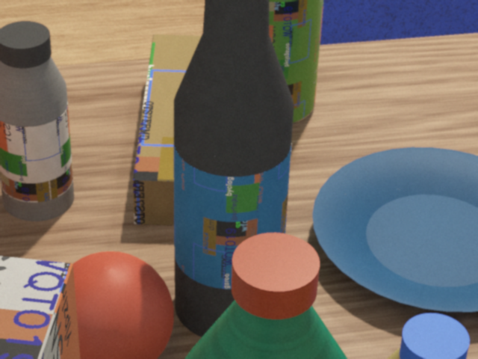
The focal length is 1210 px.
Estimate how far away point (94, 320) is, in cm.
59.8
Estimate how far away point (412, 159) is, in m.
0.78
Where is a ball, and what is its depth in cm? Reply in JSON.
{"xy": [121, 307], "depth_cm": 60.0}
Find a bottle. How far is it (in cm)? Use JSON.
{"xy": [33, 126], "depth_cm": 69.7}
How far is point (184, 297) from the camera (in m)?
0.66
